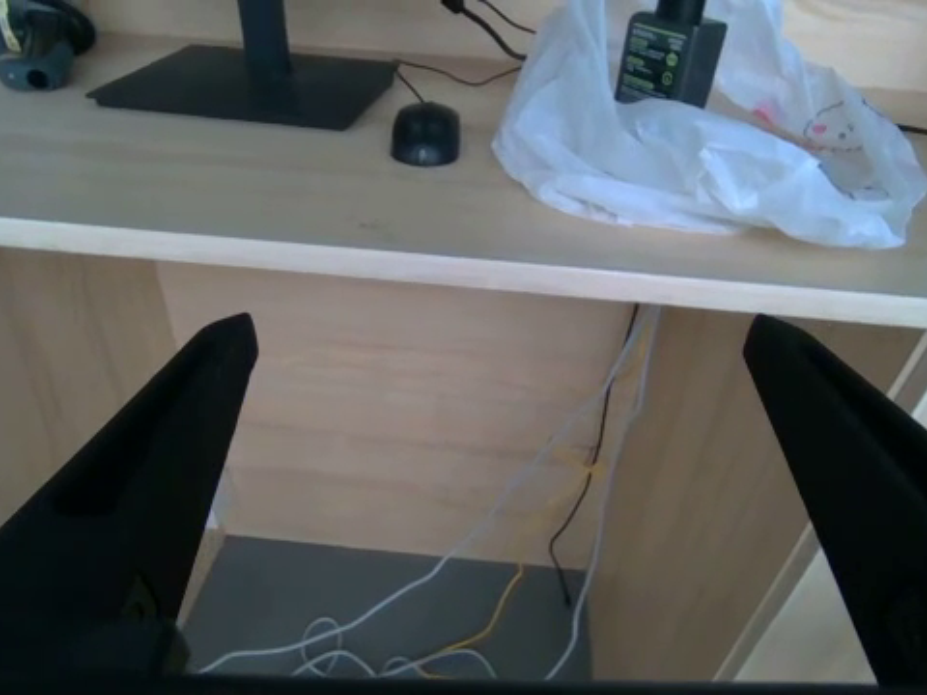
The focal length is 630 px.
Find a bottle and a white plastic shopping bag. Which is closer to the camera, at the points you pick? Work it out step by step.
Bottle: at (673, 49), depth ≈ 42.2 cm
White plastic shopping bag: at (796, 163), depth ≈ 31.8 cm
Depths: 31.8 < 42.2
Answer: white plastic shopping bag
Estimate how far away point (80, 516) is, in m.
0.08
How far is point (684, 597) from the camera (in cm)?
71.2
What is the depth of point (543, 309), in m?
0.90
